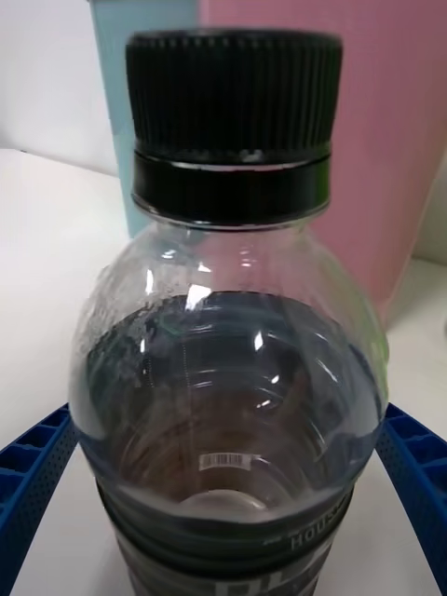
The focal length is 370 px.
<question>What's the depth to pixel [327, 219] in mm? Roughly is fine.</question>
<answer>201 mm or so.</answer>
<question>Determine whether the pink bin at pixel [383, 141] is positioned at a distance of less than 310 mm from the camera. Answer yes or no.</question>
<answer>yes</answer>
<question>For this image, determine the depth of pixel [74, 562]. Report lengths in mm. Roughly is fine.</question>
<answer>Around 156 mm.</answer>
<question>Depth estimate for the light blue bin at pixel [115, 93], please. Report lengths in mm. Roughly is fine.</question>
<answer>That's 324 mm.</answer>
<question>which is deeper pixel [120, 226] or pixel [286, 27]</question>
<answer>Looks like pixel [120, 226].</answer>
